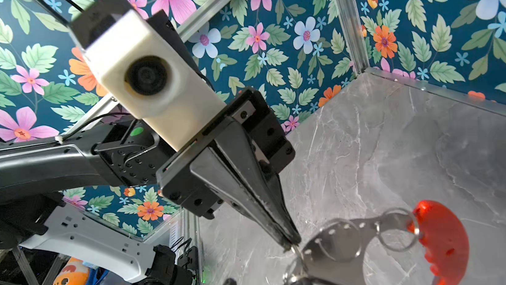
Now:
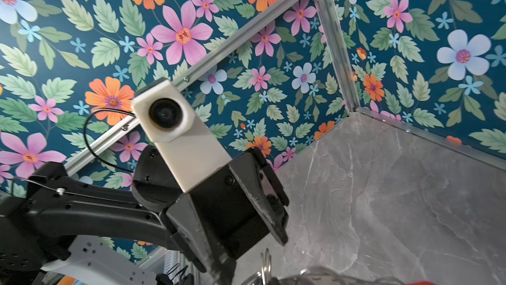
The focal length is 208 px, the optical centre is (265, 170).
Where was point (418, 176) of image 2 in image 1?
[434, 136]
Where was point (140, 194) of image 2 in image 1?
moved
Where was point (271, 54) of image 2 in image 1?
[269, 8]
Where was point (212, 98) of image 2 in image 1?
[207, 63]
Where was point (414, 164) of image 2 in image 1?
[430, 124]
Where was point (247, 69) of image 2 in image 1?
[243, 26]
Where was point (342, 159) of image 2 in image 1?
[349, 124]
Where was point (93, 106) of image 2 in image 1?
[79, 76]
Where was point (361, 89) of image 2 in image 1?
[371, 46]
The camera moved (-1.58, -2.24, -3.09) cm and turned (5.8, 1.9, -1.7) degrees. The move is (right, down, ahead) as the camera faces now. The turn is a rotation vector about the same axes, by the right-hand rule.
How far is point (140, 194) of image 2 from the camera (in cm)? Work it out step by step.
In image 1: it moved, so can't triangulate
Depth by eye ≈ 22.7 cm
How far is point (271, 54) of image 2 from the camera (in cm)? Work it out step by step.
In image 1: (269, 8)
Lens distortion: small, but non-square pixels can throw off triangulation
Depth by eye ≈ 62.9 cm
